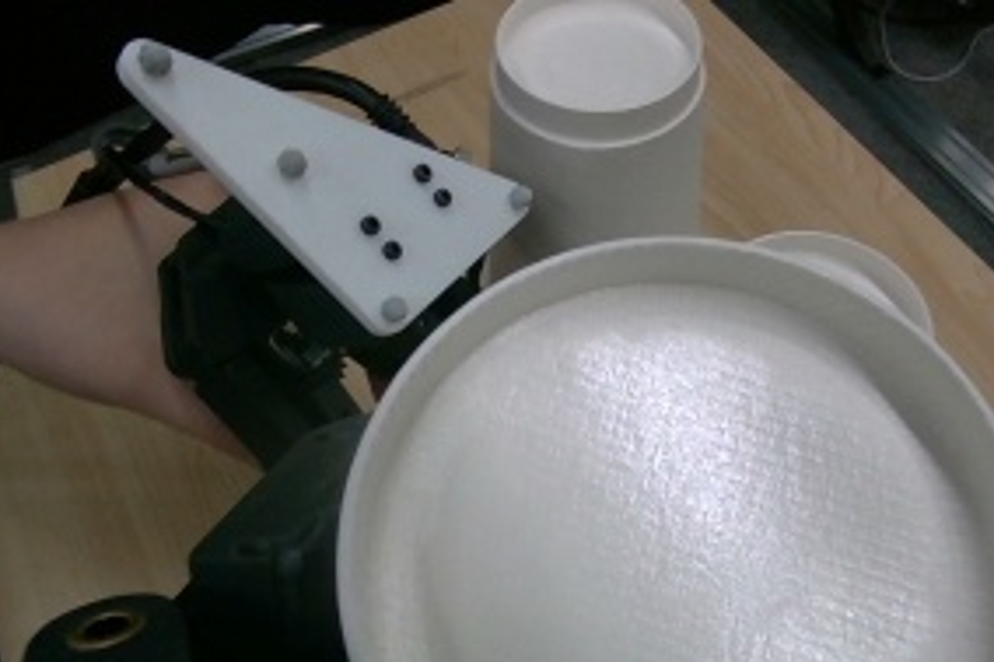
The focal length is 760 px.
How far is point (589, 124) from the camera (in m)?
0.209
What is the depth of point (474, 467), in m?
0.078
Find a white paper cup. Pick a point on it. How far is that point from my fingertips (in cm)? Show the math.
Where the fingertips would meet: at (650, 464), depth ≈ 11.2 cm
White paper cup: at (600, 64), depth ≈ 21.9 cm
Ahead = object depth − fingertip depth = 21.9 − 11.2 = 10.7 cm
Right of the fingertips ≈ -0.6 cm
Down from the fingertips ≈ -10.9 cm
Straight-line distance = √(ahead² + right² + down²) = √(10.7² + (-0.6)² + (-10.9)²) = 15.3 cm
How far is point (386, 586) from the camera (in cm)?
7.3
